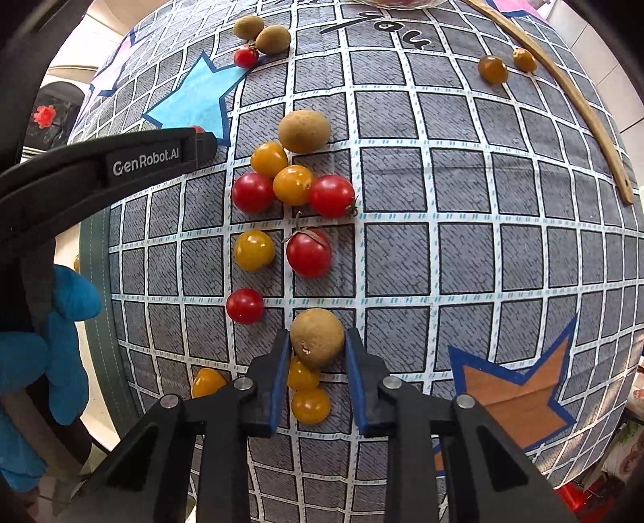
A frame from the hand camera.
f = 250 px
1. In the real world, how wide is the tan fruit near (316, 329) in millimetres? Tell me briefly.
26 millimetres
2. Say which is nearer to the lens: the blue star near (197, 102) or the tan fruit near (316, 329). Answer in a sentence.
The tan fruit sits closer.
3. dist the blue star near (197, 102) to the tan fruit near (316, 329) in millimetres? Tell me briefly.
Roughly 192 millimetres in a straight line.
